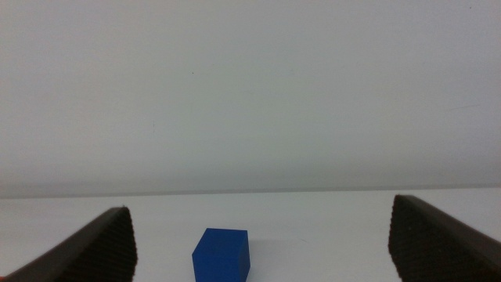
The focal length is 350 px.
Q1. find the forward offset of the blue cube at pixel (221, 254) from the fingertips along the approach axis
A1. 21.1 centimeters

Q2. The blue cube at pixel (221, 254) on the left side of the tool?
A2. Yes

